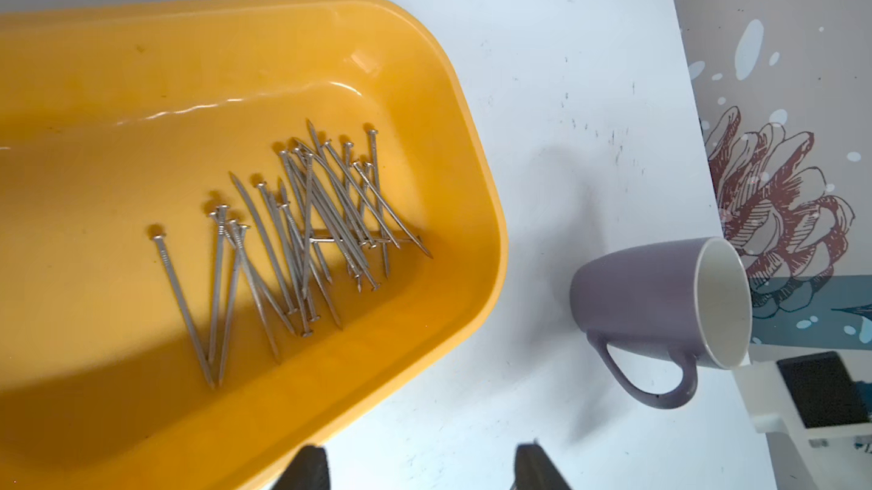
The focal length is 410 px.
Is the fingertip distance to the purple mug shorter than 33 cm?
A) Yes B) No
=> A
How far away is the shallow yellow plastic tub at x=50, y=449 from the hand's fingertips?
A) 3.6 cm B) 17.1 cm C) 7.9 cm
=> B
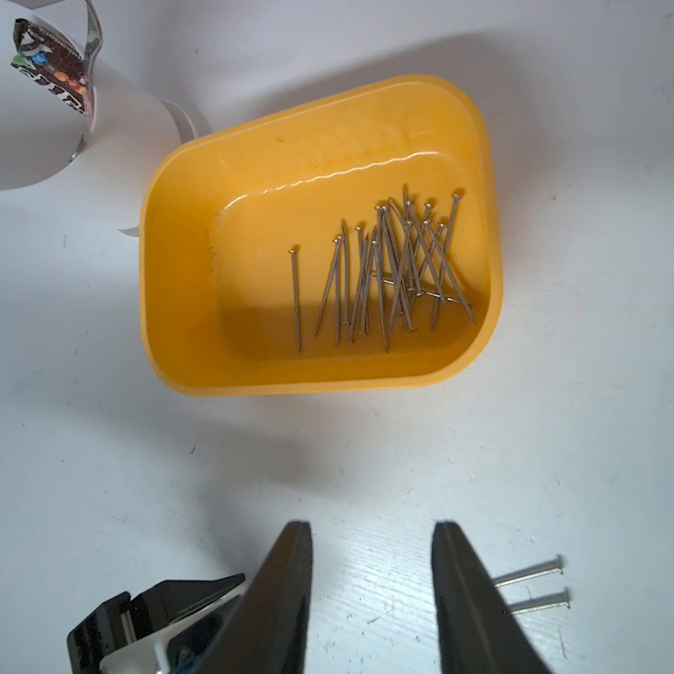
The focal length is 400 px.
Is the fingertip distance to the yellow box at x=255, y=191 shorter than 20 cm?
A) No B) Yes
=> A
